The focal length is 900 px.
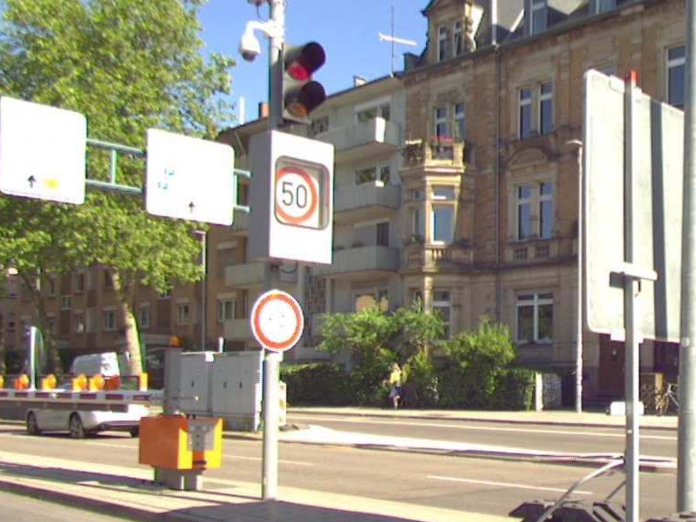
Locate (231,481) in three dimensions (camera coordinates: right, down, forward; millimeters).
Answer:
(-1640, 3094, 13388)

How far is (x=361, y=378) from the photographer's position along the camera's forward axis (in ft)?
121

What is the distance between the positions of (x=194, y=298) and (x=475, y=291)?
76.6 feet

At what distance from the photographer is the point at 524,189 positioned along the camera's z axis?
36.0 meters

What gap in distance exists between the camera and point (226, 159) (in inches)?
958

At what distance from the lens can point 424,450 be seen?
19.4 metres

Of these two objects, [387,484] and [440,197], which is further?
[440,197]

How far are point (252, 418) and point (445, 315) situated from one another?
1751 cm

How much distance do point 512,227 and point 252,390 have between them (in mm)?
14637

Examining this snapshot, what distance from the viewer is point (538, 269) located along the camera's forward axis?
34.1 metres

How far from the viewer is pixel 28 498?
1133cm

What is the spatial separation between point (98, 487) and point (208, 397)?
16.1 metres

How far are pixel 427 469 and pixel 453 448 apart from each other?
4.61 meters

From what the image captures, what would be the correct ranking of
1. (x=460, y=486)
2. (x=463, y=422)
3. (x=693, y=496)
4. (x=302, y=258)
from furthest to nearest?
(x=302, y=258), (x=463, y=422), (x=460, y=486), (x=693, y=496)

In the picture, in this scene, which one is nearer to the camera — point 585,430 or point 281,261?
point 585,430

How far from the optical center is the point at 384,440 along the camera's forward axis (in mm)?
22969

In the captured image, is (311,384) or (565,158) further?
(311,384)

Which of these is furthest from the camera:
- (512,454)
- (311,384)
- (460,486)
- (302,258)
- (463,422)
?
(302,258)

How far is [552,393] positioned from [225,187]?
13.2 meters

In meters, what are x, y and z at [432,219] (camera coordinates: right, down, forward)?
(3.46, -1.64, 37.02)

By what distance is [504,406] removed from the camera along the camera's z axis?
3074 cm

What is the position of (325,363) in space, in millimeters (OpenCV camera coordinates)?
(-992, 4776, 44181)

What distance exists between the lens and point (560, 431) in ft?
80.0
